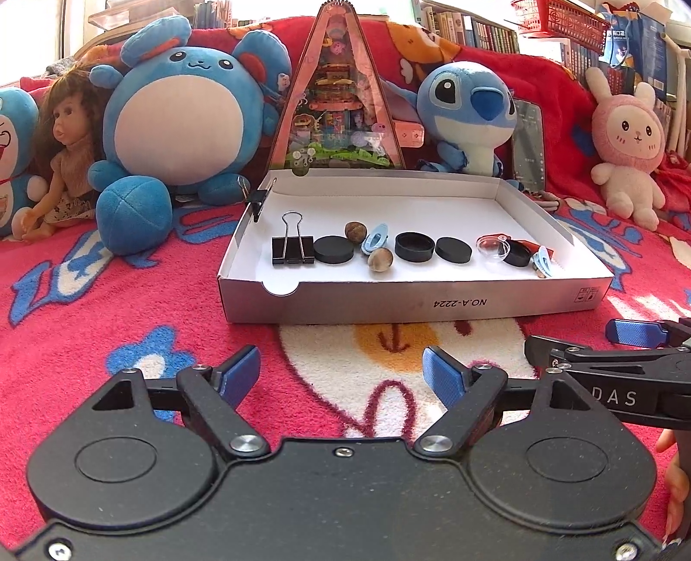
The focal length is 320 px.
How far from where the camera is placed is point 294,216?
321 millimetres

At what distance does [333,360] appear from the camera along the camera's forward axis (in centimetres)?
17.7

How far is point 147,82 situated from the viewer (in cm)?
25.2

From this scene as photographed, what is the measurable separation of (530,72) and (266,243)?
525 mm

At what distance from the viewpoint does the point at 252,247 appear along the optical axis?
0.833ft

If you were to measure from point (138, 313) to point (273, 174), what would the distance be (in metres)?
0.230

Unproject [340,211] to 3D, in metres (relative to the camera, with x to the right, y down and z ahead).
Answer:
(-0.003, -0.064, 0.338)

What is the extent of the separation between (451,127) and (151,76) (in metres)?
0.361

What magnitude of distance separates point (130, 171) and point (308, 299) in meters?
0.275

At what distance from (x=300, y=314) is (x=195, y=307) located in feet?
0.254

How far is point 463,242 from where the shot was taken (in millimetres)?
280

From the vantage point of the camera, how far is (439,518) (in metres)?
0.039

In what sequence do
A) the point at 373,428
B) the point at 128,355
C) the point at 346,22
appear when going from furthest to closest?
the point at 346,22
the point at 128,355
the point at 373,428

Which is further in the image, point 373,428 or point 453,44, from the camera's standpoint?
point 453,44

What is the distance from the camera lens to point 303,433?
0.454 ft

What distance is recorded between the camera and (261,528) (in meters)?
0.037

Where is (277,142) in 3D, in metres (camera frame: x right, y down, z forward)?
(-0.078, -0.154, 0.357)

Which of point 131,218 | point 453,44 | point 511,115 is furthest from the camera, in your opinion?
point 453,44

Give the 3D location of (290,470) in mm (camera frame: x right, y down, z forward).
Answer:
(-10, 37, 52)

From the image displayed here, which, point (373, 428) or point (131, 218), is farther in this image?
point (131, 218)

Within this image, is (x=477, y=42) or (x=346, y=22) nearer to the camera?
(x=346, y=22)

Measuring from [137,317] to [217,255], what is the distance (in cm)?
9.0

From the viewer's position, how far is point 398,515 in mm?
41
